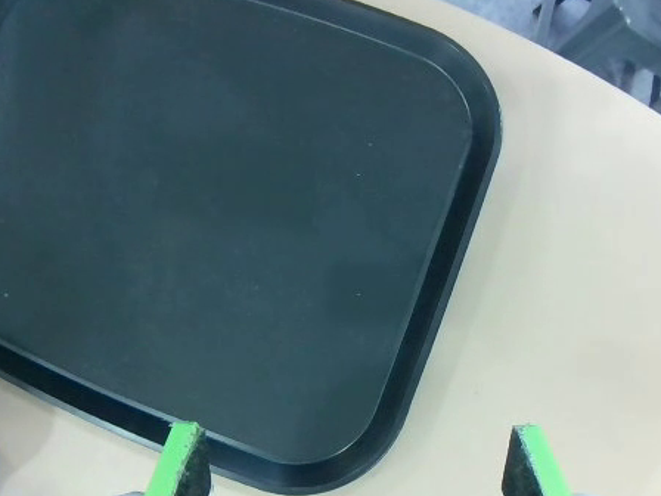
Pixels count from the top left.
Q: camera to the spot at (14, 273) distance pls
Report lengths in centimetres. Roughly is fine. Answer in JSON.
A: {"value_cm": 28}
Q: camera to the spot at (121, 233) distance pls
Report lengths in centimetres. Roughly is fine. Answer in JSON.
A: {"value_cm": 28}
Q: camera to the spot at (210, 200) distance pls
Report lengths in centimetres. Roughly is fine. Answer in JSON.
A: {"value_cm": 28}
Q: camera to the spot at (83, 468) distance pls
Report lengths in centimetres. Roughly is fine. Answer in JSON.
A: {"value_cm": 27}
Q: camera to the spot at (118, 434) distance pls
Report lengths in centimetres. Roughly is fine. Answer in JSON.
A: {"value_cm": 26}
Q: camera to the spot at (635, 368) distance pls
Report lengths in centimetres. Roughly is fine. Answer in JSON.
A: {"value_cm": 29}
